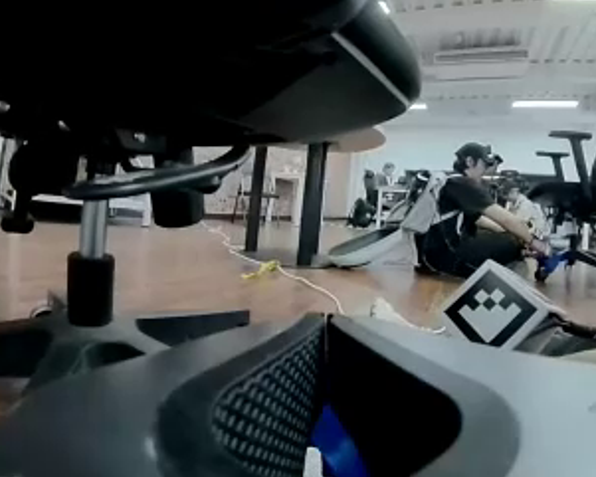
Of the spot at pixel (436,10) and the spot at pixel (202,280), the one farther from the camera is the spot at pixel (436,10).
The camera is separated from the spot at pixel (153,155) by 295 mm.
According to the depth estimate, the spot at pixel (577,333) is 185 mm from the camera.
